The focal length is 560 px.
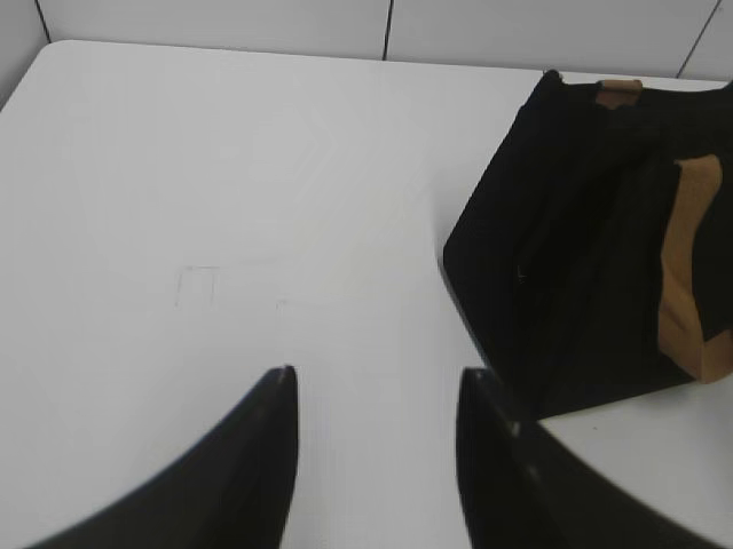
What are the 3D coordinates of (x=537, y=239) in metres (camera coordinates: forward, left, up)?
(0.360, -0.107, 0.012)

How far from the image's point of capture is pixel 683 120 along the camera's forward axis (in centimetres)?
29.1

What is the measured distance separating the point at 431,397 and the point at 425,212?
19.6cm

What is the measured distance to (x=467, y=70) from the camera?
72.2 centimetres

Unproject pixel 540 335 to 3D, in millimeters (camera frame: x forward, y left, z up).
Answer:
(380, -115, -52)

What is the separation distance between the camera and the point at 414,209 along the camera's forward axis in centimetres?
53.4

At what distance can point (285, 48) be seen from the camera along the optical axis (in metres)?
0.720

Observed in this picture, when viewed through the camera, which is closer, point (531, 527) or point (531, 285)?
point (531, 527)

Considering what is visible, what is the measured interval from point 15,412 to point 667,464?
432mm

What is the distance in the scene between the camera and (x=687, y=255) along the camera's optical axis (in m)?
0.304

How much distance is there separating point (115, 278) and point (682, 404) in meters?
0.441

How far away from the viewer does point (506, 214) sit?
385 millimetres

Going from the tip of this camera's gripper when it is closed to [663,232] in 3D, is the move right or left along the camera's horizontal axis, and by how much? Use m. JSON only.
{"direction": "right", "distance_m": 0.153}

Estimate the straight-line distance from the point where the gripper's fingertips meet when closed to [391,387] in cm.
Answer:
28.9

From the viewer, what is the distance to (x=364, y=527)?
337 millimetres

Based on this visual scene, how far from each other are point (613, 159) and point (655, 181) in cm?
2.7

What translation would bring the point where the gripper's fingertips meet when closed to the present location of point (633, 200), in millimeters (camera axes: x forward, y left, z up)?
(180, -138, 63)

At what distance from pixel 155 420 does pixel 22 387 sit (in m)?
0.097

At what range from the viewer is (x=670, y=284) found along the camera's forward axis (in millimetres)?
317

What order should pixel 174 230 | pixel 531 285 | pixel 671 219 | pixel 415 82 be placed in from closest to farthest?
1. pixel 671 219
2. pixel 531 285
3. pixel 174 230
4. pixel 415 82

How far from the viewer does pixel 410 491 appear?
353 mm

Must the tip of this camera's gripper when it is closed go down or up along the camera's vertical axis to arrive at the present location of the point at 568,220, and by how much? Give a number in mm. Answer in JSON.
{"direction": "up", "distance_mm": 55}

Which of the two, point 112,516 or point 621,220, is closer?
point 112,516

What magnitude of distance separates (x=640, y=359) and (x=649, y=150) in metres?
0.147

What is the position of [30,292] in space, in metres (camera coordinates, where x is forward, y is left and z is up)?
(0.442, 0.265, -0.026)

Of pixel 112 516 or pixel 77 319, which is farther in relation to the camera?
pixel 77 319

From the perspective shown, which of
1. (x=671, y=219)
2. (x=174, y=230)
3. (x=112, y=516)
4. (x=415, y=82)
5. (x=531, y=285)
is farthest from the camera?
(x=415, y=82)
